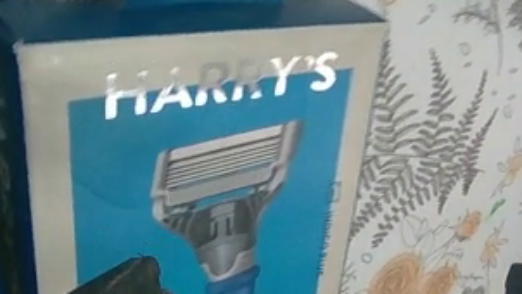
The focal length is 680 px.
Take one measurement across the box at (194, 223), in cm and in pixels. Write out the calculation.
Real size ≈ 11.1 cm
Edge pixels: (18, 251), (353, 199)
Apparent size = √((353 - 18)² + (251 - 199)²) = 339 px
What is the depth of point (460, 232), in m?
0.378
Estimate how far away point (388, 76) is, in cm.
28.1
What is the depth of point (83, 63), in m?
0.159
